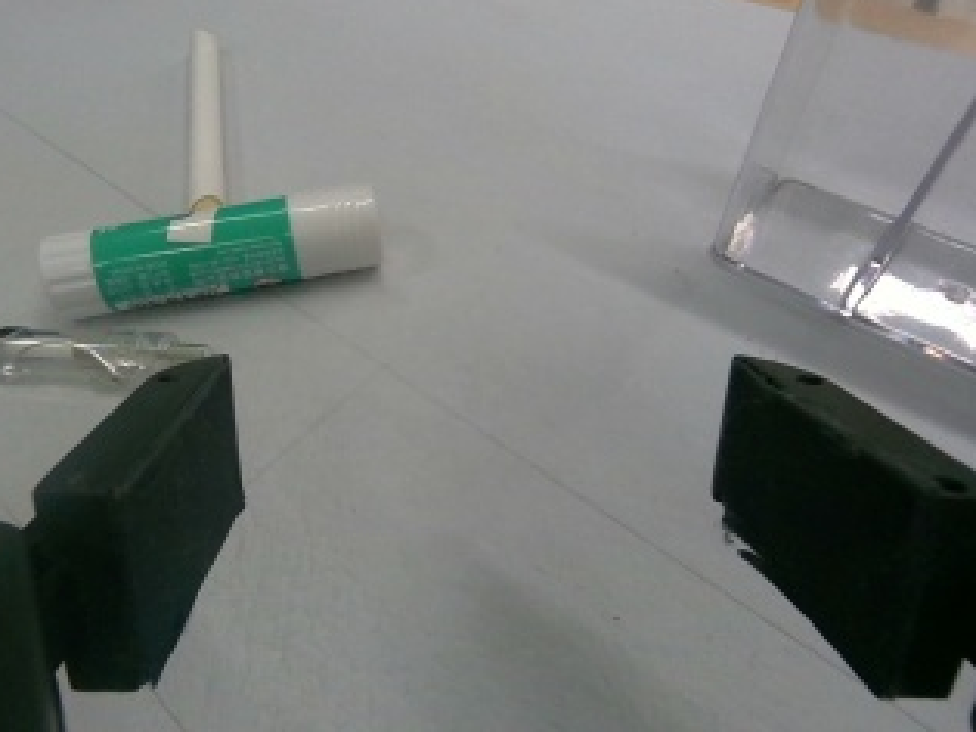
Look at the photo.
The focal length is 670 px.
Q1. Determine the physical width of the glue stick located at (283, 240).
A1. Maybe 2.3 cm.

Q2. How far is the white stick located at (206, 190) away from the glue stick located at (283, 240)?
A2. Somewhere around 5.7 cm.

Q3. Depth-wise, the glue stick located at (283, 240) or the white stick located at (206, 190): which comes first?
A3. the glue stick

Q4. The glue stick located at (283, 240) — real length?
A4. Around 9.4 cm long.

